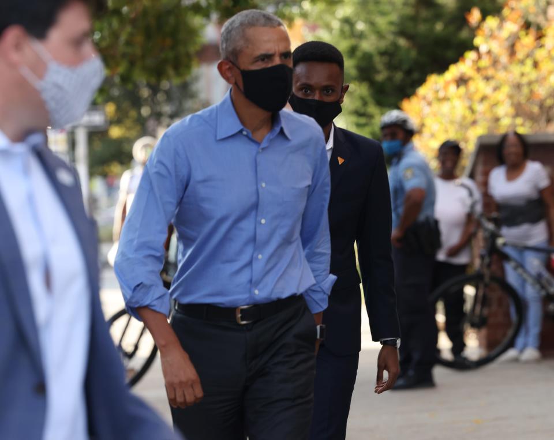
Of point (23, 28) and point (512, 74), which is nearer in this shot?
point (23, 28)

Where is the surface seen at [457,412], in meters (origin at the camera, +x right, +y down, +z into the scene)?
(1.23, 1.31, 14.44)

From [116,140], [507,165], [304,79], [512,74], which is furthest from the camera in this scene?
[116,140]

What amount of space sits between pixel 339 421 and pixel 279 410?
127 centimetres

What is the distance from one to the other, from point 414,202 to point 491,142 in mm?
2837

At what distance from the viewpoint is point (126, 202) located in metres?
18.8

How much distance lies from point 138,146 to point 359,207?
15346mm

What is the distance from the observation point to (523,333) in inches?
712

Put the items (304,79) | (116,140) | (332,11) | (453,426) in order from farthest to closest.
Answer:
1. (116,140)
2. (332,11)
3. (453,426)
4. (304,79)

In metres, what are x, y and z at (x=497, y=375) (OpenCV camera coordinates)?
(1.76, 1.24, 16.92)

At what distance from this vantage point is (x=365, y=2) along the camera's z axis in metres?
44.5

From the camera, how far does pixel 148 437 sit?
166 inches

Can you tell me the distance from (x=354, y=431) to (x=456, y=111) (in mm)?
13599

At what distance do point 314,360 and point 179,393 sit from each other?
104 cm

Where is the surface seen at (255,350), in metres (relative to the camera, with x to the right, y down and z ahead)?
(-0.07, 0.44, 7.10)

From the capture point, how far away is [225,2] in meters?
20.9

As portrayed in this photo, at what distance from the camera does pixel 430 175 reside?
15961 millimetres

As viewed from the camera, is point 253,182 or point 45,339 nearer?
point 45,339

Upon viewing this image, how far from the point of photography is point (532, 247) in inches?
686

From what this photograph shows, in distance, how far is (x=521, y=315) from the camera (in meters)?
17.6

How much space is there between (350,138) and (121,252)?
2.04 m

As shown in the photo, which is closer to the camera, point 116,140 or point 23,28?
point 23,28

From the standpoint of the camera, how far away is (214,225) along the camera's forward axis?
276 inches
